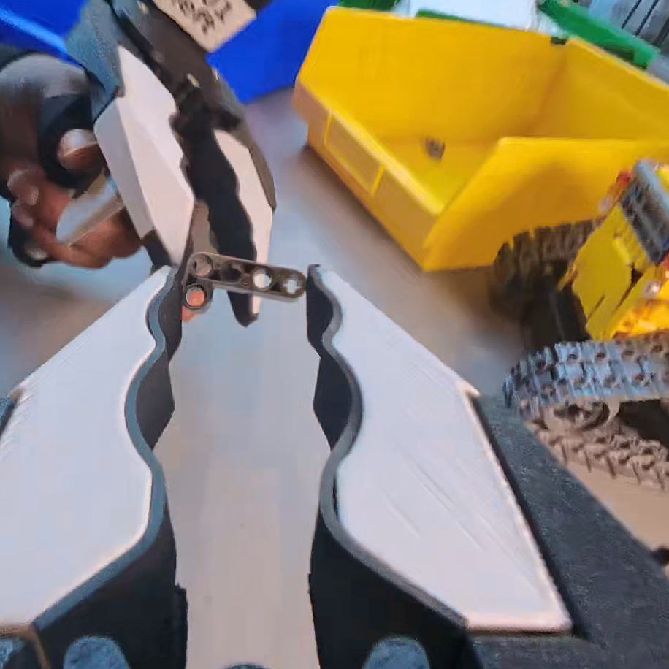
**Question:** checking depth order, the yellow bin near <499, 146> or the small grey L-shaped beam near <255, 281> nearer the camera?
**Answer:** the small grey L-shaped beam

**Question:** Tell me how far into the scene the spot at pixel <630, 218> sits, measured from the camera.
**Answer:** 12.8 inches

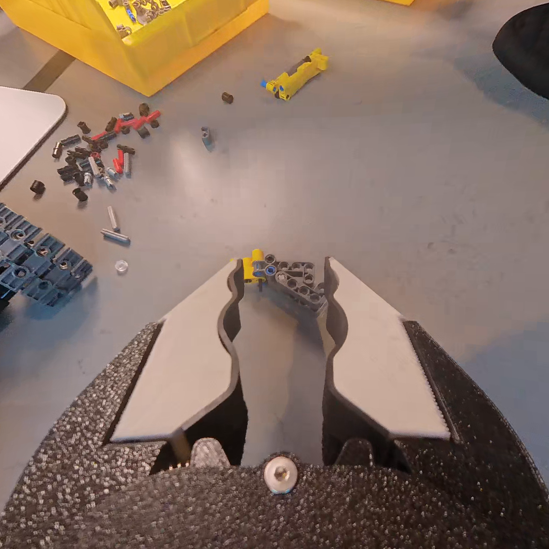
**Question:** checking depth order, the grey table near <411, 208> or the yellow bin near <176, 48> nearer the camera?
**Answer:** the grey table

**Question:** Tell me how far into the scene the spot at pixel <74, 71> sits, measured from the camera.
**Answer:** 13.6 inches

